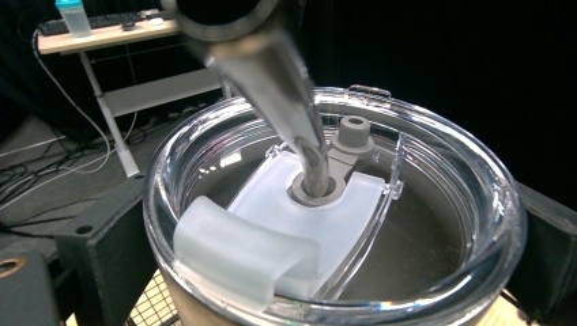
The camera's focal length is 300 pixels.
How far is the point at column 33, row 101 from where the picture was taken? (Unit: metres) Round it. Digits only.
1.60
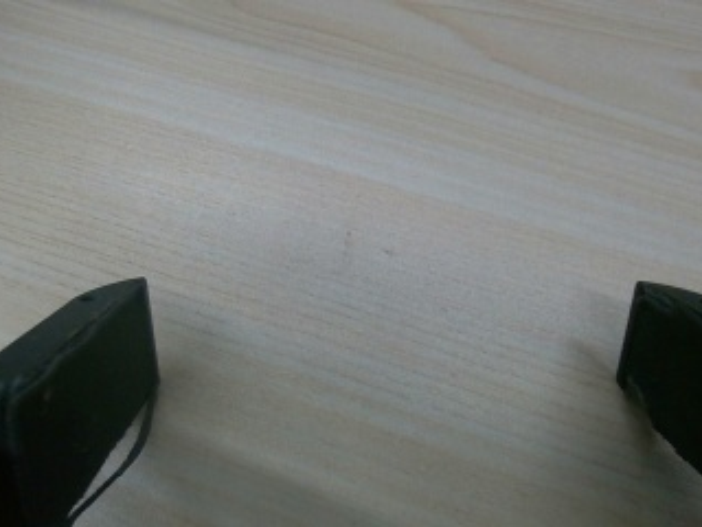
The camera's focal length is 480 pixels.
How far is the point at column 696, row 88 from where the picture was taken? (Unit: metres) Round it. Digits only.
0.14
